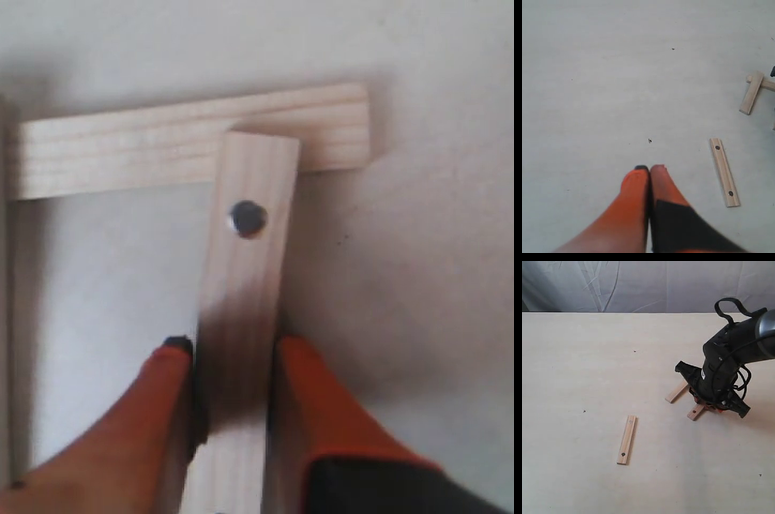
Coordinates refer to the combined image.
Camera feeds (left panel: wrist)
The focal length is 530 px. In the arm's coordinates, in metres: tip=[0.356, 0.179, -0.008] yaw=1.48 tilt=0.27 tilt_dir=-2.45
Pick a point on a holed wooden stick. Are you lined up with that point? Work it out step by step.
Holed wooden stick: pixel (246, 267)
Where the gripper would land: (235, 375)
Offset right in the picture ≈ 0.004 m
Offset up in the picture ≈ 0.027 m
Picture right, in the arm's axes = (cos(yaw), sin(yaw)) = (cos(1.48), sin(1.48)) = (0.091, 0.996)
Picture up, in the arm's axes = (-sin(yaw), cos(yaw)) = (-0.996, 0.091)
Move = offset right · picture right + offset up · picture up = 0.004 · (0.091, 0.996) + 0.027 · (-0.996, 0.091) = (-0.027, 0.006) m
Target = tip + move = (0.356, 0.179) + (-0.027, 0.006) = (0.329, 0.185) m
Distance to move = √((-0.027)² + 0.006²) = 0.028 m
Lined up (within 0.02 m)? 0.028 ≥ 0.02, so no
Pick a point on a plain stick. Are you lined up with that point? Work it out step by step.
Plain stick: pixel (112, 151)
Where the gripper would land: (235, 375)
Offset right in the picture ≈ -0.029 m
Offset up in the picture ≈ 0.050 m
Picture right, in the arm's axes = (cos(yaw), sin(yaw)) = (cos(1.48), sin(1.48)) = (0.091, 0.996)
Picture up, in the arm's axes = (-sin(yaw), cos(yaw)) = (-0.996, 0.091)
Move = offset right · picture right + offset up · picture up = -0.029 · (0.091, 0.996) + 0.050 · (-0.996, 0.091) = (-0.052, -0.024) m
Target = tip + move = (0.356, 0.179) + (-0.052, -0.024) = (0.304, 0.155) m
Distance to move = √((-0.052)² + (-0.024)²) = 0.057 m
Lined up (within 0.02 m)? 0.057 ≥ 0.02, so no
